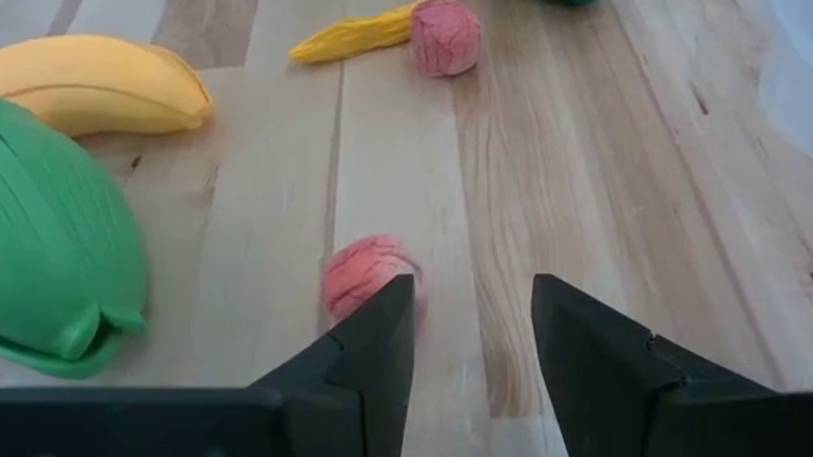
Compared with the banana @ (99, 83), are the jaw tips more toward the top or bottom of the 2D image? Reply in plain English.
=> The jaw tips are nearer the bottom of the 2D image than the banana @ (99, 83).
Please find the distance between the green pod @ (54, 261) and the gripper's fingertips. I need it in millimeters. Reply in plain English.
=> Measured at the fingertips, my distance to the green pod @ (54, 261) is 104 millimeters.
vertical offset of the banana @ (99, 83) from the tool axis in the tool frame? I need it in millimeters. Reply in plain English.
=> The up/down offset of the banana @ (99, 83) from the tool axis, in gripper coordinates, is 40 millimeters up.
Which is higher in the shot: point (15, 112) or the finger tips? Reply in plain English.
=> In the shot, point (15, 112) appears higher than the finger tips.
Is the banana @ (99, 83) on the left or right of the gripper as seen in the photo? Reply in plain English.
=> To reach the banana @ (99, 83), the hand has to go left.
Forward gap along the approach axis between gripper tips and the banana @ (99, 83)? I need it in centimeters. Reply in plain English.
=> The fingertips would draw even with the banana @ (99, 83) after a forward move of 7.0 centimeters.
